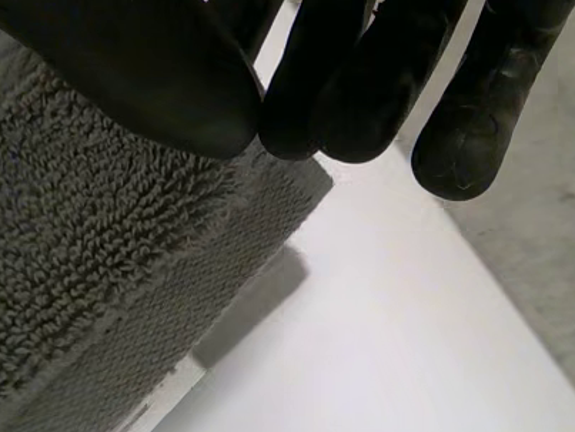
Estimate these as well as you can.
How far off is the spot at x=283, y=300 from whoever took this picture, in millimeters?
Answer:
316
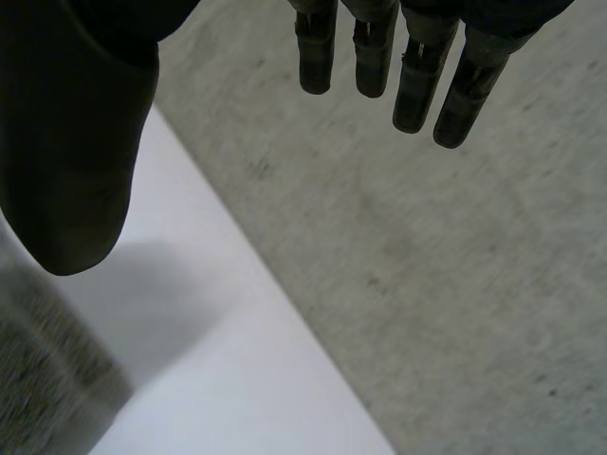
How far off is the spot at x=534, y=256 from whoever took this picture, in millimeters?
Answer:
435
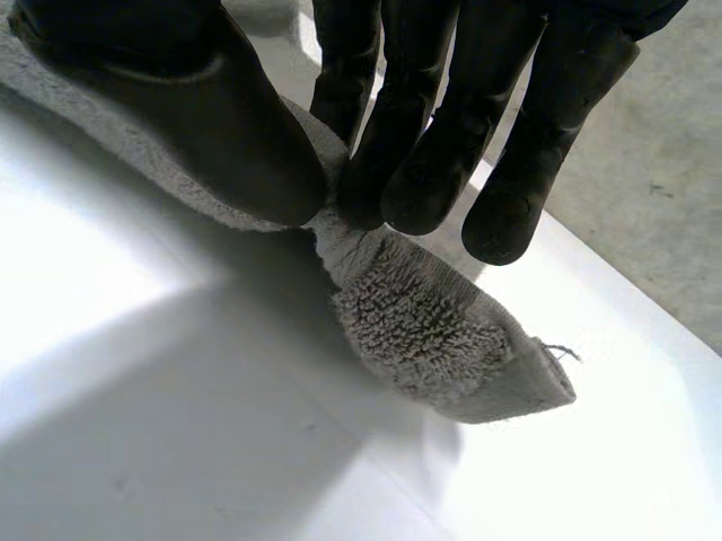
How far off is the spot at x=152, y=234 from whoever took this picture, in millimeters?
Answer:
186
